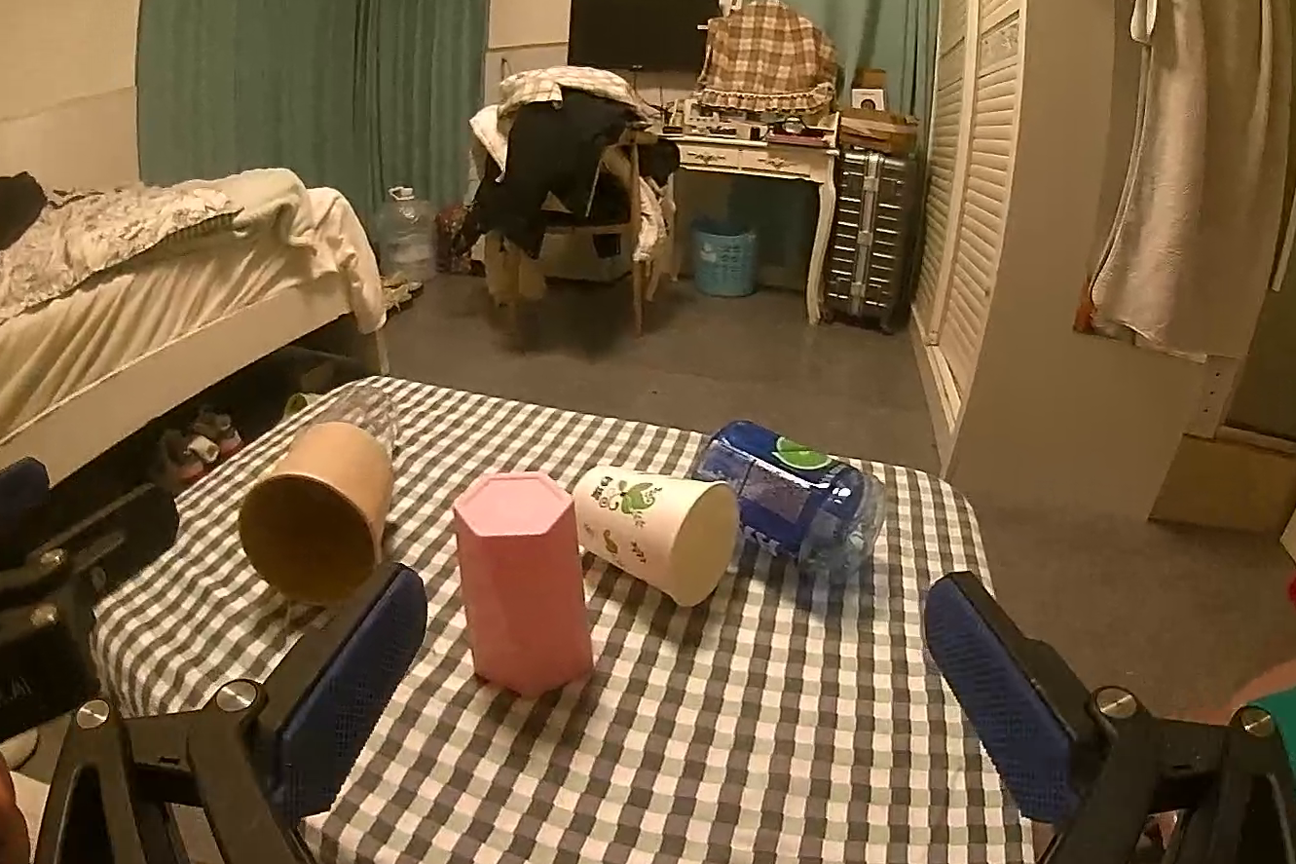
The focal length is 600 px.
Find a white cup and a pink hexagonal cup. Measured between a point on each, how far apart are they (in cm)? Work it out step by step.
White cup: pixel (670, 532), depth: about 29.4 cm
Pink hexagonal cup: pixel (513, 523), depth: about 23.6 cm
Gap across the image: about 6.5 cm
Depth gap = 29.4 - 23.6 = 5.8 cm
Distance = sqrt(gap across the image^2 + depth gap^2) = sqrt(6.5^2 + 5.8^2) = 8.7 cm
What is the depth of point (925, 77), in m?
2.191
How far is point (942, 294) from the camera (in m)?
1.846
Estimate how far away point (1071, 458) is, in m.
1.185
